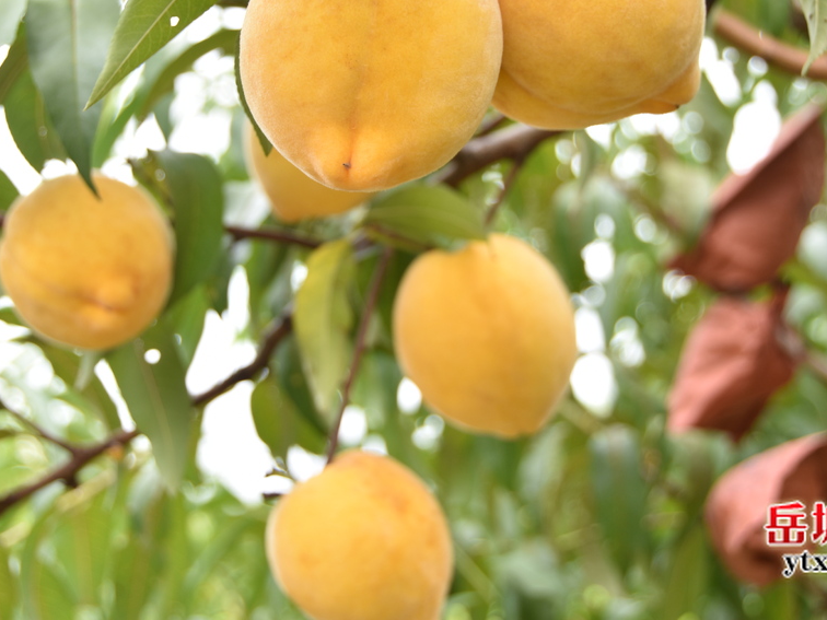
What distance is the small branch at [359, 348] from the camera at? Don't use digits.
fifty-seven centimetres
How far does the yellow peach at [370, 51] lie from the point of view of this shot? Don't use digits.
thirty-eight centimetres
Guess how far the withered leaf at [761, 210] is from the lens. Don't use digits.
seventy-two centimetres
